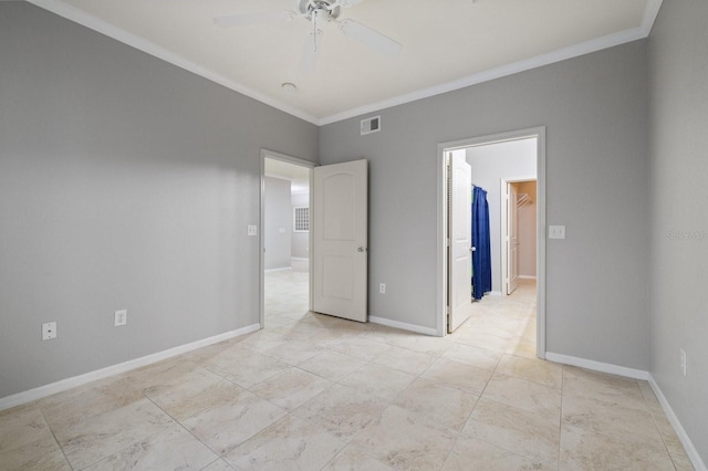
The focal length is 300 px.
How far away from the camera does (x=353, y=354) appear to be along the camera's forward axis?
9.02 feet

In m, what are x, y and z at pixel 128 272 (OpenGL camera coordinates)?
(-1.80, -0.30, -2.41)

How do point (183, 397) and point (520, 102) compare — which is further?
point (520, 102)

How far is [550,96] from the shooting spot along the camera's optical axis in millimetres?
2592

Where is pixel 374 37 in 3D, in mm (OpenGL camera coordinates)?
(127, 1228, -1861)

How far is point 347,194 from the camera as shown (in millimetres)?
3768

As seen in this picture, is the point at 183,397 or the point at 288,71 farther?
the point at 288,71

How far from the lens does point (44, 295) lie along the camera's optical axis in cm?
203

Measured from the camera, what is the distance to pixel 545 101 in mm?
2611

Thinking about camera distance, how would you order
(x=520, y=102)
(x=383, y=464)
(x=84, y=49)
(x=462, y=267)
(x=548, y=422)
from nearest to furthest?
1. (x=383, y=464)
2. (x=548, y=422)
3. (x=84, y=49)
4. (x=520, y=102)
5. (x=462, y=267)

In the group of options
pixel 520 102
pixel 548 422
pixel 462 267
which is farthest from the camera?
pixel 462 267

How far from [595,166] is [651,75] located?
671 millimetres

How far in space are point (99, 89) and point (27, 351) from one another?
1.89 meters

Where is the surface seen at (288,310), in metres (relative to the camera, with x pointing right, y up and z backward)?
(-0.94, -1.06, -4.29)

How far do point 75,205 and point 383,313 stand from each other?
300 cm

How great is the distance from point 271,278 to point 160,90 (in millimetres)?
5218

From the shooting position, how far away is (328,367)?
2.48m

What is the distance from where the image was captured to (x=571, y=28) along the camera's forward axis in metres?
2.24

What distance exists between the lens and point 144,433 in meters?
1.67

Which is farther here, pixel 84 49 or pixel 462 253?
pixel 462 253

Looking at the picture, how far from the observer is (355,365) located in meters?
2.53

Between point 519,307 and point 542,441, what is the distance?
3071 mm

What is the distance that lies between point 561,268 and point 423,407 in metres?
1.68
